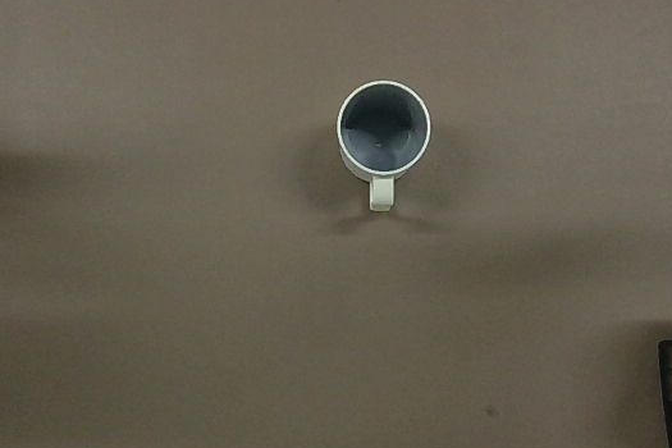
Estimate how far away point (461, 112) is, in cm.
86.7
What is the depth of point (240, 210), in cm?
85.1
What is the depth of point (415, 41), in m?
0.875
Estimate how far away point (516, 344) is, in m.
0.841
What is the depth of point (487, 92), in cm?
87.0
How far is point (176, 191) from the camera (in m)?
0.853
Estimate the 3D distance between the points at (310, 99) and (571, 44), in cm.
26.7
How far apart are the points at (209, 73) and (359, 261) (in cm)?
23.8
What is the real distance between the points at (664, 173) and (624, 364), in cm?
18.9
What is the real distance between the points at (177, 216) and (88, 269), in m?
0.099
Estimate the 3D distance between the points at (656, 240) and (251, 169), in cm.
39.9
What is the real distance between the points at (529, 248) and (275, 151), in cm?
26.4
